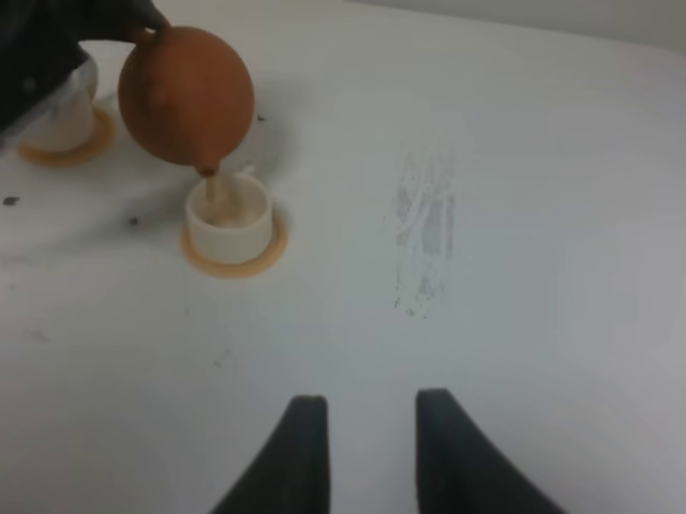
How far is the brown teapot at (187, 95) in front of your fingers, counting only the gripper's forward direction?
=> ~0.280 meters
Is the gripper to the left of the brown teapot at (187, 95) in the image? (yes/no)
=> no
